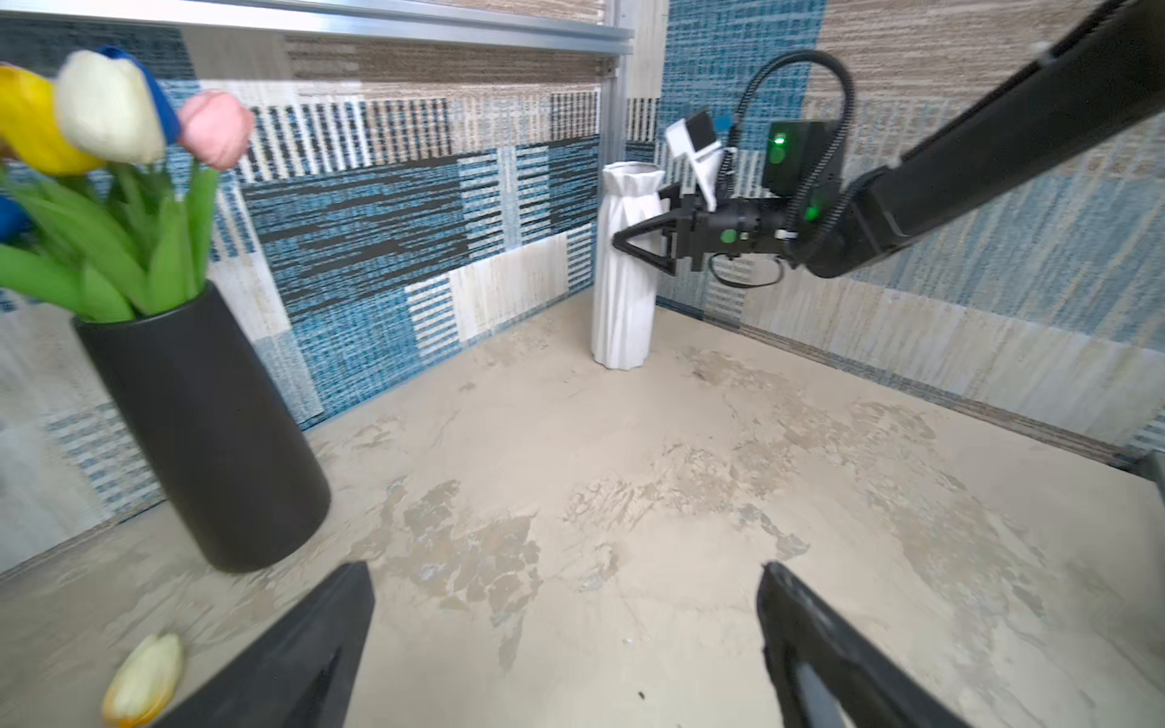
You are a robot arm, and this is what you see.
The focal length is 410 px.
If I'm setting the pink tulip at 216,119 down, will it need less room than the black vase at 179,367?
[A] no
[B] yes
[B] yes
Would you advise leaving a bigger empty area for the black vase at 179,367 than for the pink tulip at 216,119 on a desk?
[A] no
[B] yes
[B] yes
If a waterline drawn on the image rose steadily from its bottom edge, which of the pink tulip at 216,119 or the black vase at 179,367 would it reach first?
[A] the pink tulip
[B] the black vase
[B] the black vase
